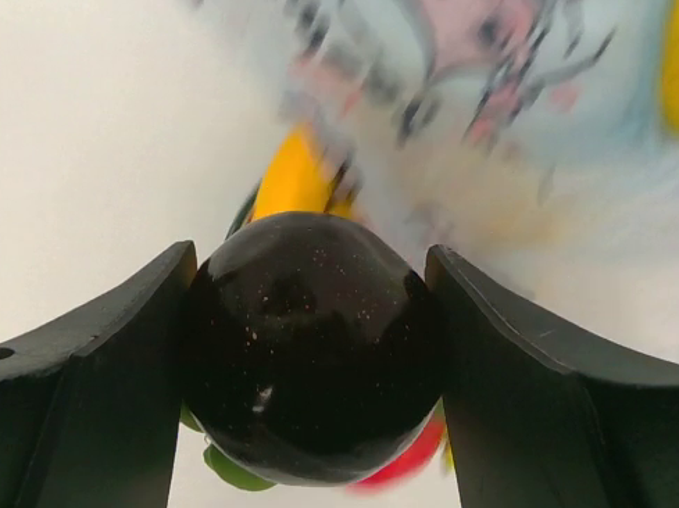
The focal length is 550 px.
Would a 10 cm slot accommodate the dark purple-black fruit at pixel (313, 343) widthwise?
yes

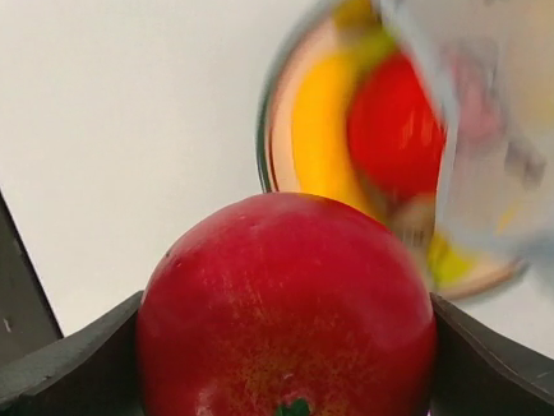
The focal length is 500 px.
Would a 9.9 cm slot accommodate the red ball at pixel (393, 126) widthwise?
yes

